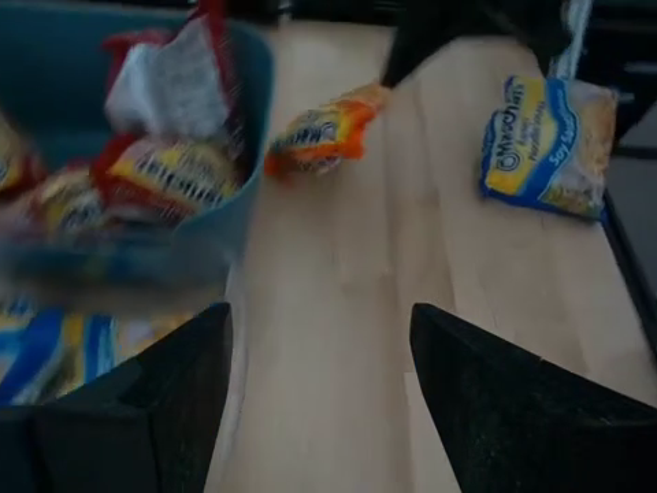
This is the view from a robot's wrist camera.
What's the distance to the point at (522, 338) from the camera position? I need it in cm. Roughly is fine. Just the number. 36
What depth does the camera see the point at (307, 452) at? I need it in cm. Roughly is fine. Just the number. 29
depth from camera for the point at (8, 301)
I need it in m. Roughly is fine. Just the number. 0.24
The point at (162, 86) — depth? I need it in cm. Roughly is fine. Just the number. 31
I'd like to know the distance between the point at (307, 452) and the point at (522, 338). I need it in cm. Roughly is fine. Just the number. 19
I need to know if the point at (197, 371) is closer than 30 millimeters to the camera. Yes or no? No
